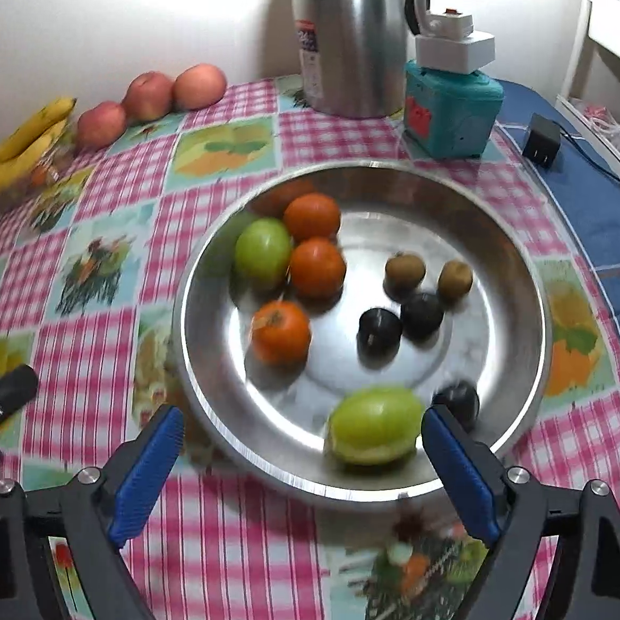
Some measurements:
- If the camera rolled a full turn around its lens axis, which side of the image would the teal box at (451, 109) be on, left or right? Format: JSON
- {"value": "right"}
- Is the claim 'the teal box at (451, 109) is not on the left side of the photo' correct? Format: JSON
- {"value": "yes"}
